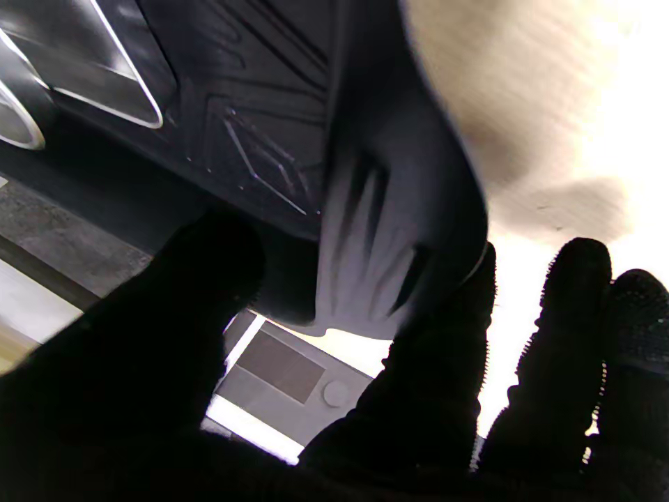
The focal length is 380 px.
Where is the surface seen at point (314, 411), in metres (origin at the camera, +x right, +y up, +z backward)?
(-0.025, -0.221, -0.528)

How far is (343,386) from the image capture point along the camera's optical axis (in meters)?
0.549

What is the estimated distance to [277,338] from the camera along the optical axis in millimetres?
565

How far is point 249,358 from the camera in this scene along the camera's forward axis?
0.545 m

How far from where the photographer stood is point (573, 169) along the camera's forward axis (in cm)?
11.3

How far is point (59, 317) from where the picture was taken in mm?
529

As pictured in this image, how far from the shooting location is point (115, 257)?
0.585 m

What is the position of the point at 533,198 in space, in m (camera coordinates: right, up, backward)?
(0.071, 0.019, -0.129)

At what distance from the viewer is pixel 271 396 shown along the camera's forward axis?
0.526 meters

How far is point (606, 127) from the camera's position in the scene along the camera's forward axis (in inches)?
3.85

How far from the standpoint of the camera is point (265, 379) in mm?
536

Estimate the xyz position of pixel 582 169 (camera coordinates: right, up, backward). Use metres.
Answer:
(0.078, 0.026, -0.111)
